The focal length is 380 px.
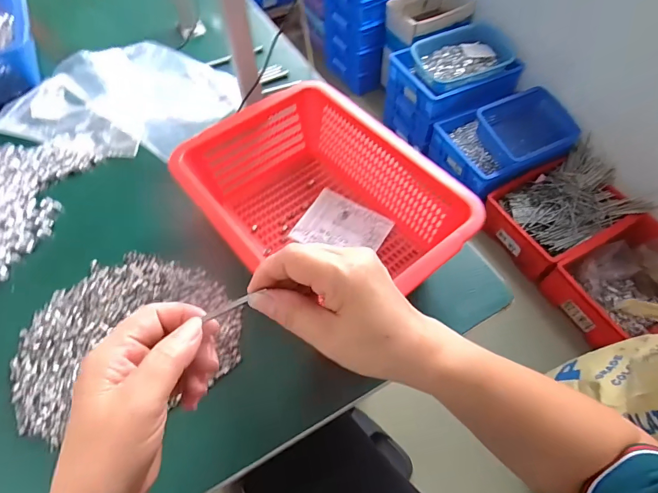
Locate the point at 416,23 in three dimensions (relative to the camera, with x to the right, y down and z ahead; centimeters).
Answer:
(34.1, -86.2, 148.1)

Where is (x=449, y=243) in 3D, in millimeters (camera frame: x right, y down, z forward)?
(118, -3, 374)

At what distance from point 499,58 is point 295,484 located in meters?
1.612

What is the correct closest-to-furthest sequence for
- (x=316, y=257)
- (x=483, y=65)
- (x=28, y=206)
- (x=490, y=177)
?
(x=316, y=257)
(x=28, y=206)
(x=490, y=177)
(x=483, y=65)

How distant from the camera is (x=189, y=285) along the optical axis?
0.460 metres

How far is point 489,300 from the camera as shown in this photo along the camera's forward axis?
1.457 ft

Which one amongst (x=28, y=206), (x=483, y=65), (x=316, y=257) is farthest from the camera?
(x=483, y=65)

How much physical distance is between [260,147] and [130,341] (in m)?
0.349

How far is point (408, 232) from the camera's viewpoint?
0.487 metres

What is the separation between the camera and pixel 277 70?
2.217 feet

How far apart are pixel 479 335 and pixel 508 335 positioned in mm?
109

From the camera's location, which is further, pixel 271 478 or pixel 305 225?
pixel 271 478

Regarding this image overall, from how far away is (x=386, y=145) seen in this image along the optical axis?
46.3 cm

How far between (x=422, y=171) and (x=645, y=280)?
1411 mm

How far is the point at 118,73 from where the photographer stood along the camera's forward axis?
621 millimetres

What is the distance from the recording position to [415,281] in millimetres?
359

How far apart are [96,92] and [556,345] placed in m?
1.509

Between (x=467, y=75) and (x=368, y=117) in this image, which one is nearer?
(x=368, y=117)

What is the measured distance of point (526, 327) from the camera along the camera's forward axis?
144.2 centimetres

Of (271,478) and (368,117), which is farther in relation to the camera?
(271,478)

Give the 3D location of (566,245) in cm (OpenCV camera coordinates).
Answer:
(81.2, -0.4, 130.8)

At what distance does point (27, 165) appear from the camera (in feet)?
1.842

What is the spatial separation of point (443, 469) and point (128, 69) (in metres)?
1.144
